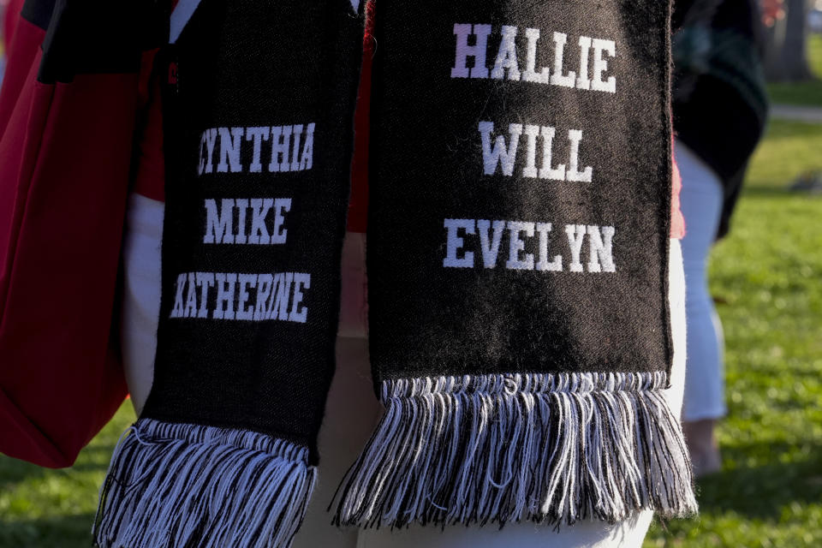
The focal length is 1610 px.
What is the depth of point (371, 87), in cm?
93.4
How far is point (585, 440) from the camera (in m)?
0.927
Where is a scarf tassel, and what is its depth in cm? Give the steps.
Location: (519, 451)
Edges: (352, 467), (683, 441)
Span in the image = √((683 − 352)² + (467 − 441)²) = 332 px
Actual span ≈ 19.0 cm
Depth = focal length × actual span ÷ span in the image = 1610 × 19.0 ÷ 332 = 92.1 cm
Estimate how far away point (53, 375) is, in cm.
100.4
